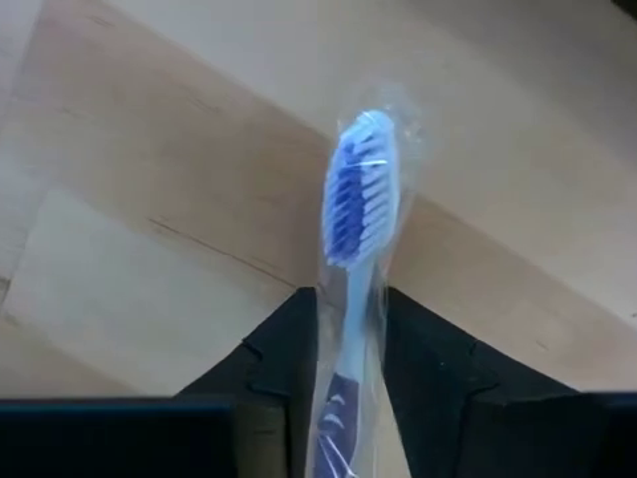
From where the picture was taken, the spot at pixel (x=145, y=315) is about 11.2 cm away.
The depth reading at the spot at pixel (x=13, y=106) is 9.5 cm.
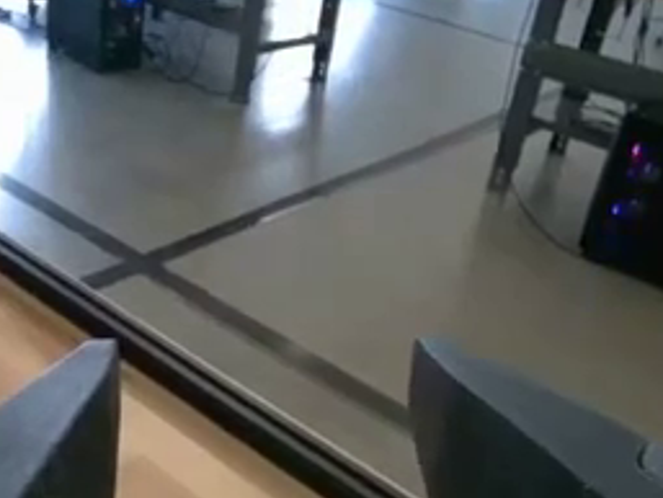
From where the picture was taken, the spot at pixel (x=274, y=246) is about 251.4 cm away.
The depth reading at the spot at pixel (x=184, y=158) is 294.6 cm.
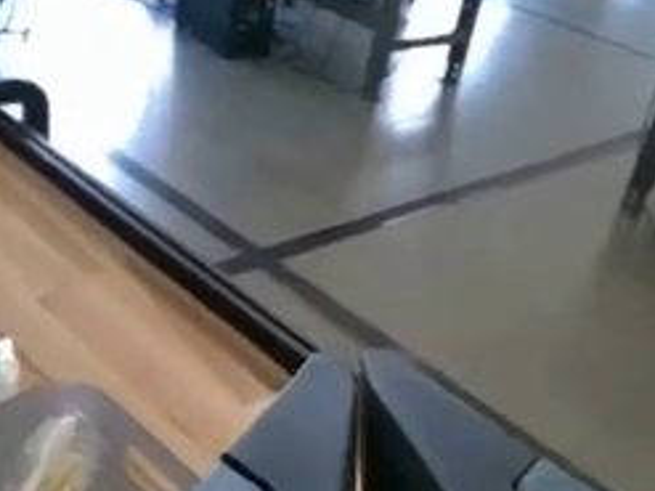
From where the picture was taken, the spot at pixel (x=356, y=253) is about 246.0 cm away.
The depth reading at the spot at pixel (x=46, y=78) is 311.0 cm.
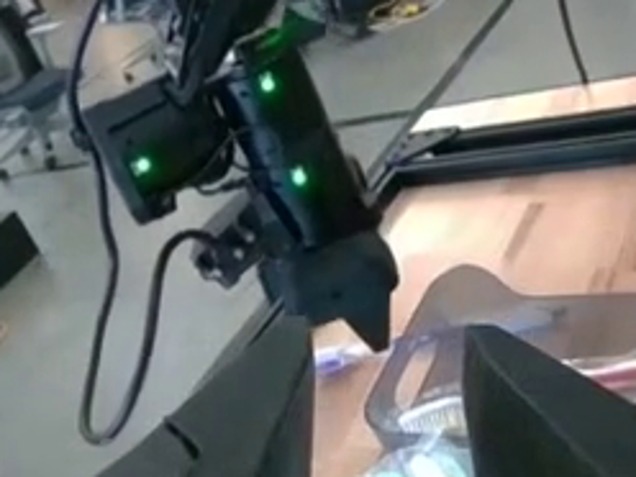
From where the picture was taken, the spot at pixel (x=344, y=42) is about 451.5 cm away.
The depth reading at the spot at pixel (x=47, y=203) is 409.9 cm.
